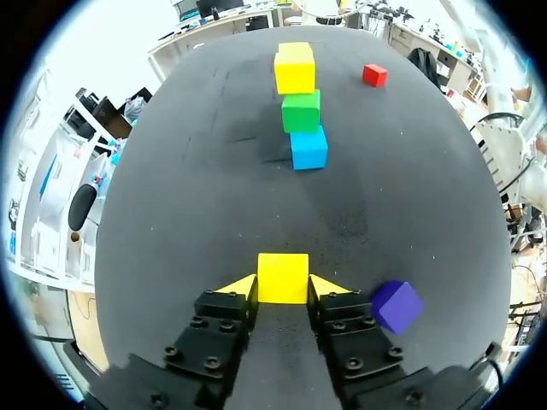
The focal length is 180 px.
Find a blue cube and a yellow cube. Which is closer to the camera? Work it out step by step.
Blue cube: pixel (308, 147), depth: about 14.2 cm
Yellow cube: pixel (282, 273), depth: about 10.1 cm
Compare the depths: 10.1 < 14.2
Closer to the camera: yellow cube
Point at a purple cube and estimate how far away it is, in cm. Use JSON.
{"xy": [397, 305], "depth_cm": 9.3}
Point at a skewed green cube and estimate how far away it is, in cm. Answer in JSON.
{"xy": [301, 108], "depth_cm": 12.2}
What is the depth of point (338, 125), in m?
0.188
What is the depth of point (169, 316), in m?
0.129
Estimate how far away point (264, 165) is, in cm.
17.6
